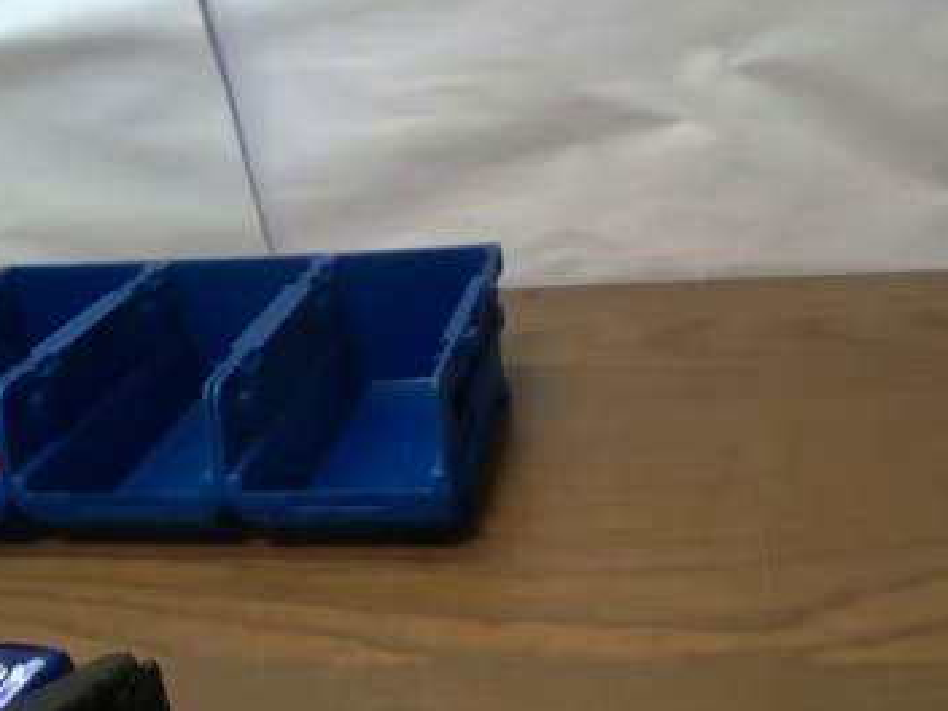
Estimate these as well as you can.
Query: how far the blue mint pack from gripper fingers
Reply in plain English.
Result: 29.9 cm from the fingertips.
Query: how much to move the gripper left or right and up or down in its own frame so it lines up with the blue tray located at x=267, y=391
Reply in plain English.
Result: Move 14.7 cm left and 11.2 cm down.
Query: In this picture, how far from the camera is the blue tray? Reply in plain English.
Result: 39.6 cm from the camera.
